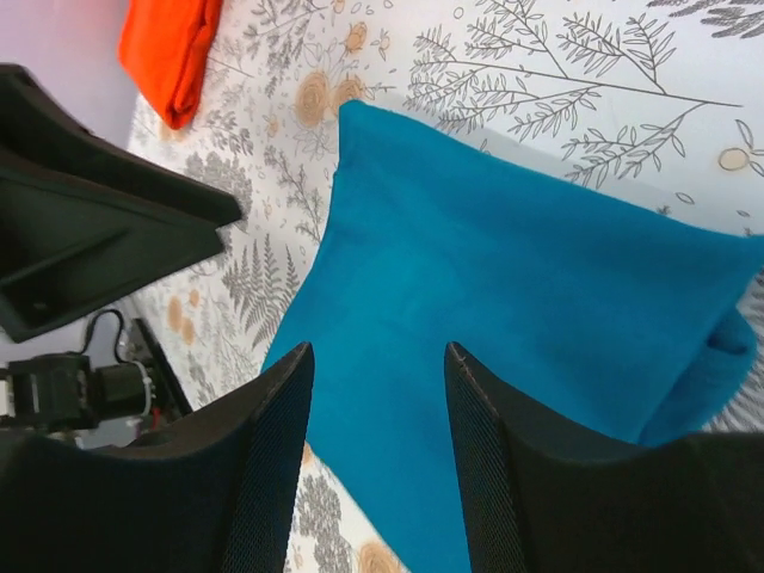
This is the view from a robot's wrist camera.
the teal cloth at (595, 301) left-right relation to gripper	right
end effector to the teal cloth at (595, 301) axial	3.4 cm
